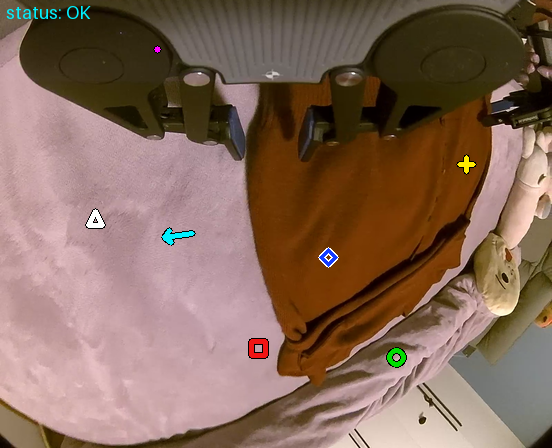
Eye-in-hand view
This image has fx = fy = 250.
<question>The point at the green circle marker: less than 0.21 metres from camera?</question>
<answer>no</answer>
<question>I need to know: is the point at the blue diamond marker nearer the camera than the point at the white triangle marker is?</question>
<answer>no</answer>
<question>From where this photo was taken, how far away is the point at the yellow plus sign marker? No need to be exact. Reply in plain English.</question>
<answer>The estimated depth of the point at the yellow plus sign marker from the camera is 0.31 metres.</answer>
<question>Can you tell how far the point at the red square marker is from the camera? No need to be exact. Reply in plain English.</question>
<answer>The point at the red square marker has a depth from the camera of 0.28 metres.</answer>
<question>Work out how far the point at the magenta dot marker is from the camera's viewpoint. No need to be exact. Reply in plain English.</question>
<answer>From the viewpoint of this photo, the point at the magenta dot marker is 0.04 metres away.</answer>
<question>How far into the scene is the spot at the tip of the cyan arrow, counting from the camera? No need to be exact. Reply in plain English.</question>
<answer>The camera's distance to the spot at the tip of the cyan arrow comes out to 0.15 metres.</answer>
